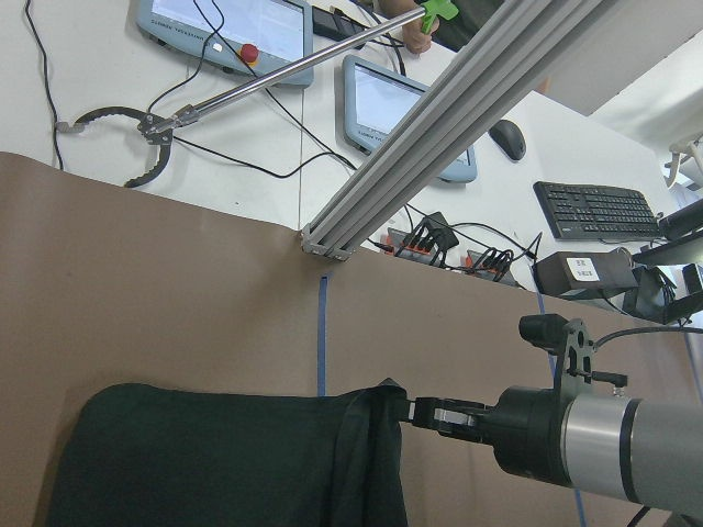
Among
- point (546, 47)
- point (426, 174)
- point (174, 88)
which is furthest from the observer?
point (174, 88)

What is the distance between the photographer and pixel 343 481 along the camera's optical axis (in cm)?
53.4

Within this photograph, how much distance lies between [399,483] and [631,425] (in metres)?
0.26

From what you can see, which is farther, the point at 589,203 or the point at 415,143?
the point at 589,203

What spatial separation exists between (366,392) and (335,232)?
191mm

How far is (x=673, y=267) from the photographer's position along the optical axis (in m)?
1.28

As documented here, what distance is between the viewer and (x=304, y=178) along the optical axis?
855 mm

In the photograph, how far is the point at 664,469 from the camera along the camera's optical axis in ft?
1.15

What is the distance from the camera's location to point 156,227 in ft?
1.88

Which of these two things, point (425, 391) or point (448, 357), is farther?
point (448, 357)

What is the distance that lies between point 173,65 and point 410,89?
1.552ft

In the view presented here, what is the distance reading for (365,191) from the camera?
544mm

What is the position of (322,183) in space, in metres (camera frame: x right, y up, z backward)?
(-0.050, 0.141, -0.869)

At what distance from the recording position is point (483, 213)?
1.03 m

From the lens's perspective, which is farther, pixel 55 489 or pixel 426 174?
pixel 426 174

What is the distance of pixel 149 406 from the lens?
1.572 feet

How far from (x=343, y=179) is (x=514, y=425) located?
0.58 meters

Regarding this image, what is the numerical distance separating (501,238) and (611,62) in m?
1.53

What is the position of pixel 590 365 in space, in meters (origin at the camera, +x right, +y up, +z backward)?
(0.202, -0.084, -0.434)

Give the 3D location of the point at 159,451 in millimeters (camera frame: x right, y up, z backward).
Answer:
(-176, -170, -468)

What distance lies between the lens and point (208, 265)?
23.01 inches

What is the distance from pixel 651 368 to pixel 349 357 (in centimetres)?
62.7

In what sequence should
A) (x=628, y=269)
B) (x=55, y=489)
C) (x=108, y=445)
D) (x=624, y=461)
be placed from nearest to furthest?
(x=624, y=461) < (x=55, y=489) < (x=108, y=445) < (x=628, y=269)
